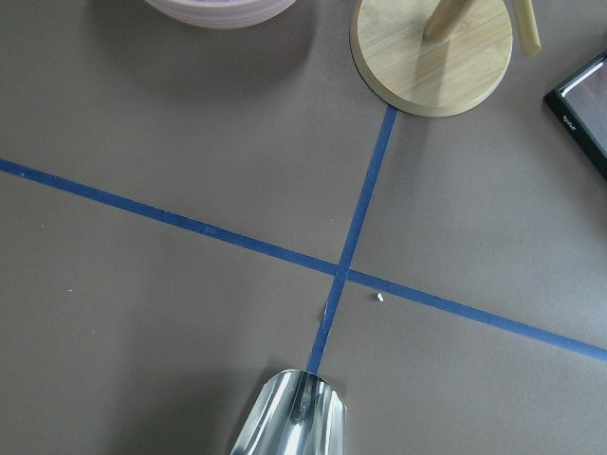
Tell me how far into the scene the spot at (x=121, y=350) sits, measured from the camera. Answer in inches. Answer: Approximately 14 in.
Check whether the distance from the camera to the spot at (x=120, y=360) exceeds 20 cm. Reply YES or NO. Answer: YES.
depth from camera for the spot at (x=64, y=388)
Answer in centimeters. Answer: Somewhere near 36 cm.
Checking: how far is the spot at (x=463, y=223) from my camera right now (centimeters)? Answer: Roughly 39 cm from the viewpoint.
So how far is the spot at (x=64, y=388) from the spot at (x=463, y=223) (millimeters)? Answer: Around 366 mm.
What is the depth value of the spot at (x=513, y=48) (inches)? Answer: 16 in.
